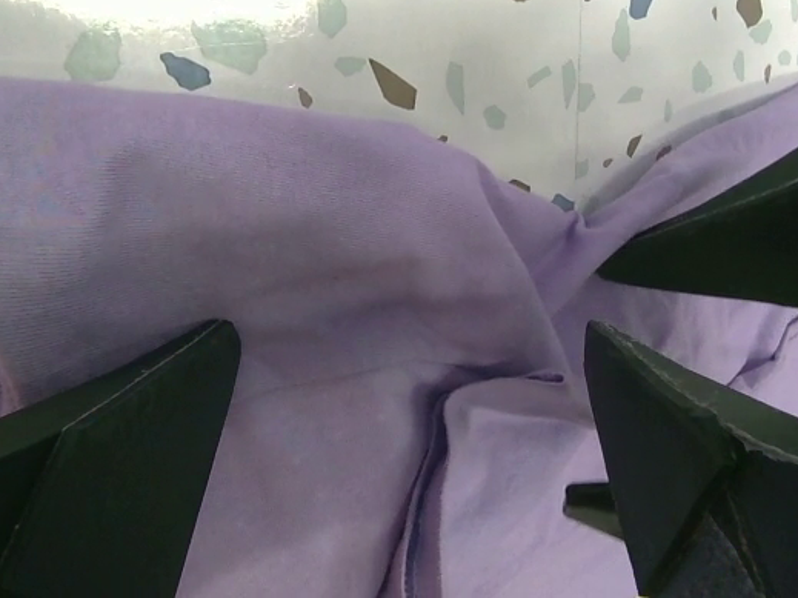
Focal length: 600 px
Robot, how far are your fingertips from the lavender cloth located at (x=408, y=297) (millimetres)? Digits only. 25
